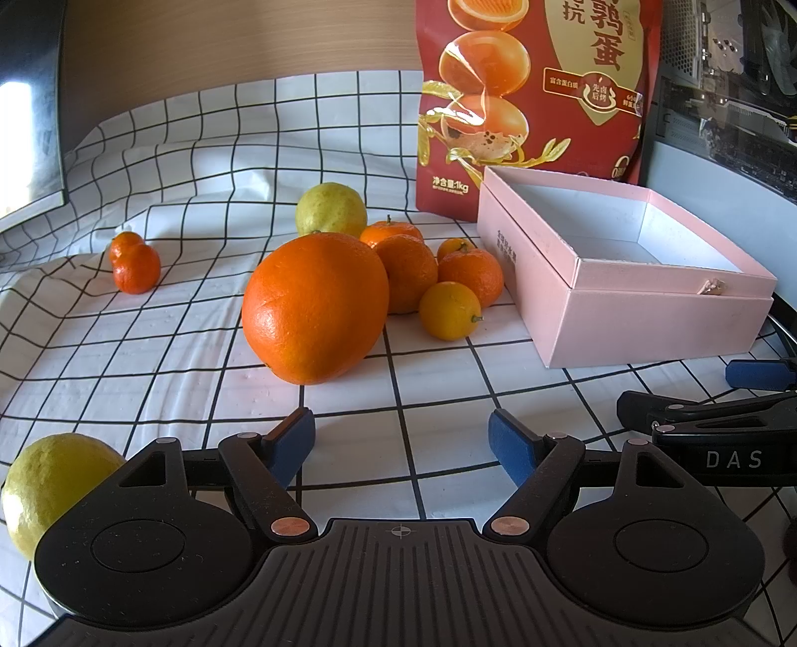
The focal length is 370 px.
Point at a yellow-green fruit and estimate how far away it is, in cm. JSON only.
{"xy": [330, 205], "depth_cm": 26.8}
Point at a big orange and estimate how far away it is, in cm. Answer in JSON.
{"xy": [314, 313], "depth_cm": 15.0}
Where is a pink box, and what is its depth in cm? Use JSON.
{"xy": [612, 274], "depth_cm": 15.6}
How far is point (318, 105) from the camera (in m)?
0.356
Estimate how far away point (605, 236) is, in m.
0.339
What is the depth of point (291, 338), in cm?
15.0
